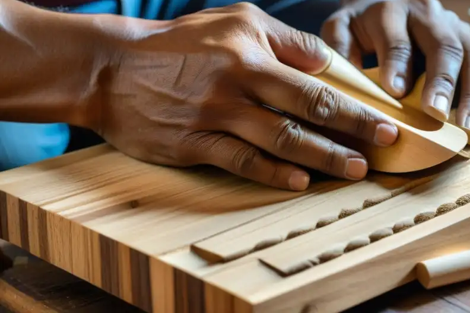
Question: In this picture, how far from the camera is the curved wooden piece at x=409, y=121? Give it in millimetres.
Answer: 745 millimetres.

